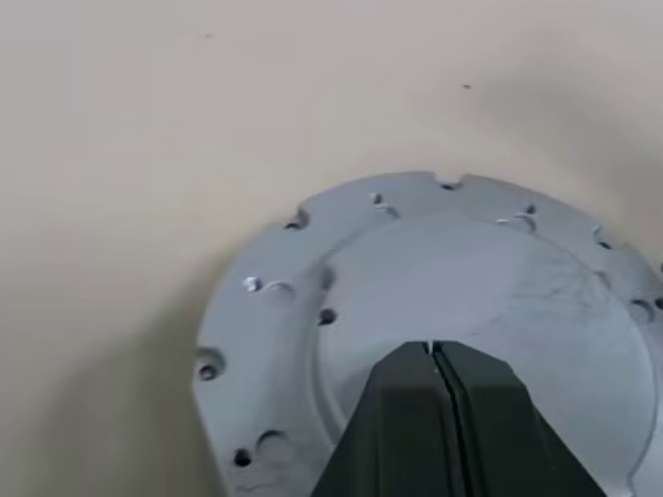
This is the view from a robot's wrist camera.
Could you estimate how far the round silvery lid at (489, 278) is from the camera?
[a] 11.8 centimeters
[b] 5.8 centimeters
[a]
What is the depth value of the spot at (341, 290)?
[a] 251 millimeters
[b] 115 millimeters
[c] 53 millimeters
[b]
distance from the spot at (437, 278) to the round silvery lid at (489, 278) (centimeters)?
0.9 centimeters
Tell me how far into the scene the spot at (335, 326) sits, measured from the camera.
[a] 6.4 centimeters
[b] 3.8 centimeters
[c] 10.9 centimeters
[c]
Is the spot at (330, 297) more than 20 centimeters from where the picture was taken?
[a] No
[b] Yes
[a]
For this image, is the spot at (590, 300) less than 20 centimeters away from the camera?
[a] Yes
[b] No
[a]
